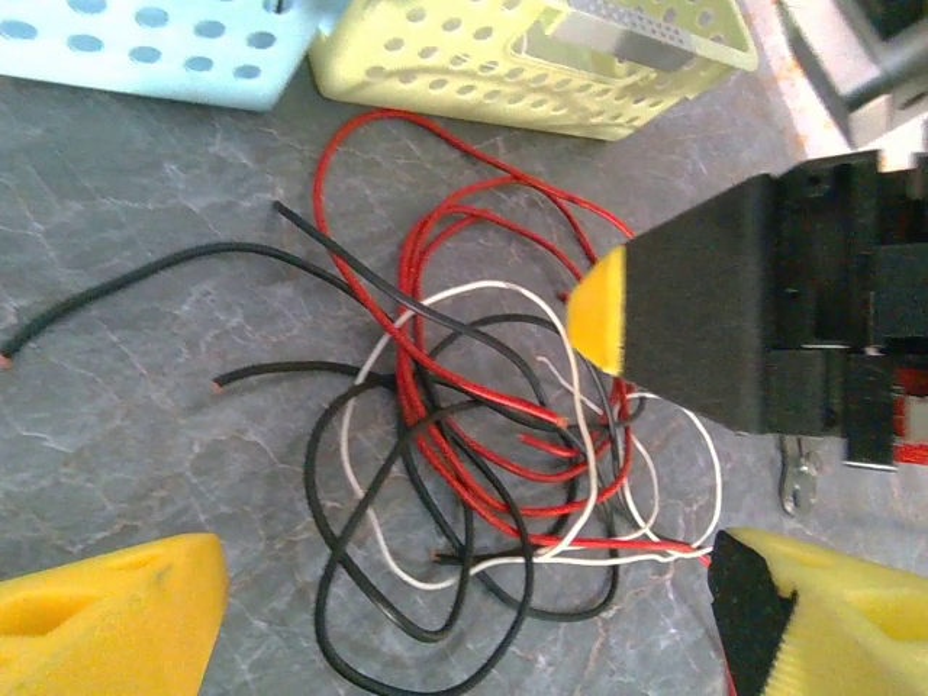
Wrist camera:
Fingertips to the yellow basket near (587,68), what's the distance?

From the end effector fingertips to the yellow basket it is 9 in.

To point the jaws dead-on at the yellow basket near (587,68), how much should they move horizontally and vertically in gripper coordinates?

In the tool frame, pointing the fingers straight at the yellow basket near (587,68) calls for a shift of 2 in to the right and 3 in up.

